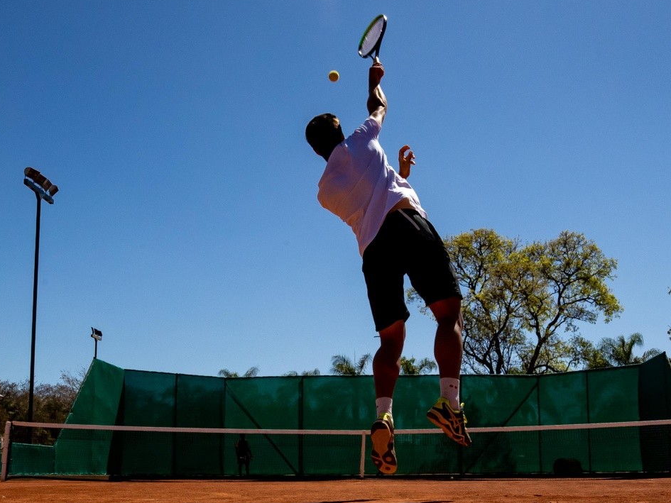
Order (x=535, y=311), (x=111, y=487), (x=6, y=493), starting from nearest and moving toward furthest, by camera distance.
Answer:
(x=6, y=493) → (x=111, y=487) → (x=535, y=311)

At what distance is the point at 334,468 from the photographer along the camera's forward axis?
1683 cm

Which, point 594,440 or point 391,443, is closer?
point 391,443

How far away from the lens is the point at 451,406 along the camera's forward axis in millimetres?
3968

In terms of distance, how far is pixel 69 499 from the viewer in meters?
4.15

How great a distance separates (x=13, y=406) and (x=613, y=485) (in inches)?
2272

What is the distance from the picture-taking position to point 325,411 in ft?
57.2

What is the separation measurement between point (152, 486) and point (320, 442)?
10.7 metres

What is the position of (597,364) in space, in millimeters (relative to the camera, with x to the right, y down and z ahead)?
(13121, 5652, 39692)

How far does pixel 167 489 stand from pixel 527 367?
3262 centimetres

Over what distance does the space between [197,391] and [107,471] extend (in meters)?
2.49

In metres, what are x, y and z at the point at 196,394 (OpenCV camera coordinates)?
(-3.06, 3.15, 17.69)

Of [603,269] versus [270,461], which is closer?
[270,461]

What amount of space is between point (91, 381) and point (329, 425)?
5.04m

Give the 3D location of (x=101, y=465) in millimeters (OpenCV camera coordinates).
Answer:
(-4750, 4349, 16420)

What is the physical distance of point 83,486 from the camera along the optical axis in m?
6.52

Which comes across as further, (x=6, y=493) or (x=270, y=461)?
(x=270, y=461)

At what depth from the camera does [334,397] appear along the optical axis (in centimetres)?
1747

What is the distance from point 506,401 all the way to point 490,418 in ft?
1.70

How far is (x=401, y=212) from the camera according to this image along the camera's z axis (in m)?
4.18

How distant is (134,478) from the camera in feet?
53.3

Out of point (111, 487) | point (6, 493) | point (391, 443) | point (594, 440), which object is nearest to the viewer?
point (391, 443)

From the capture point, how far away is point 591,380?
16815mm
